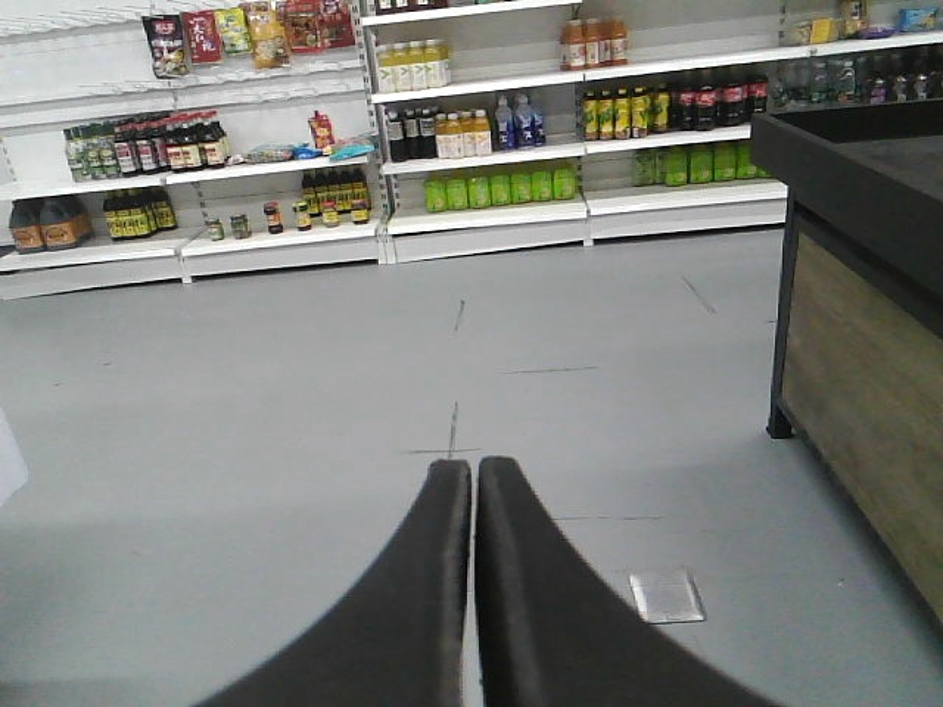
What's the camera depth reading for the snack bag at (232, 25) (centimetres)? 326.4 centimeters
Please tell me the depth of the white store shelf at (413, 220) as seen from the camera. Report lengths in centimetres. 338.1 centimeters
